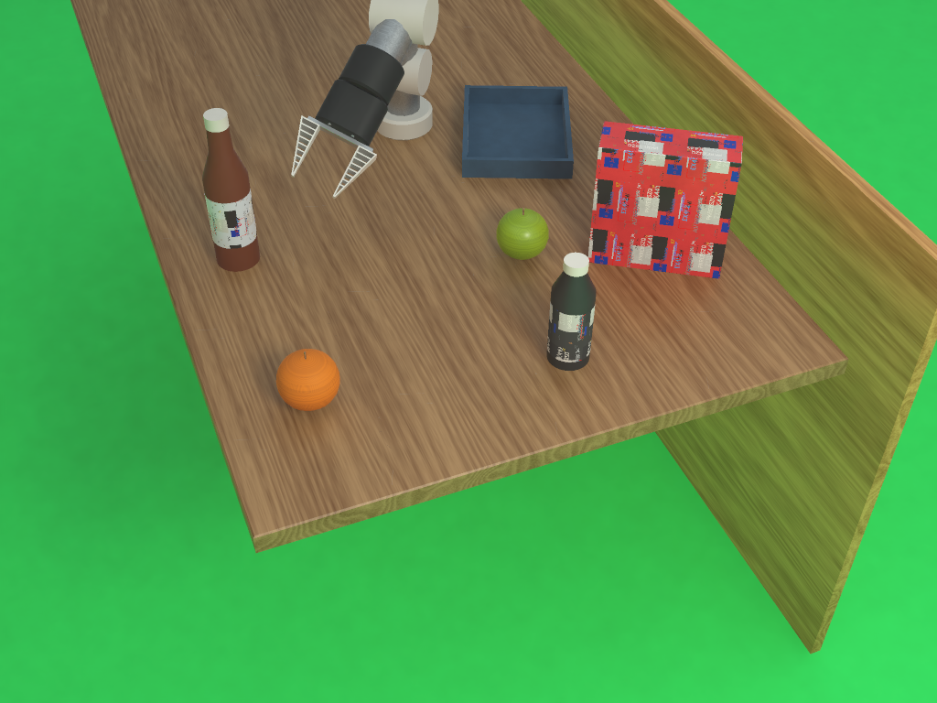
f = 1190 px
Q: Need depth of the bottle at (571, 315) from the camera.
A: roughly 1.4 m
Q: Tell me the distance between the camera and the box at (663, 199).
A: roughly 1.6 m
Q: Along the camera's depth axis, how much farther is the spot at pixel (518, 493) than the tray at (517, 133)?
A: roughly 0.4 m
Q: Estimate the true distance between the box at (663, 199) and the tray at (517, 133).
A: roughly 0.4 m
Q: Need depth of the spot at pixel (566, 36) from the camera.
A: roughly 2.3 m
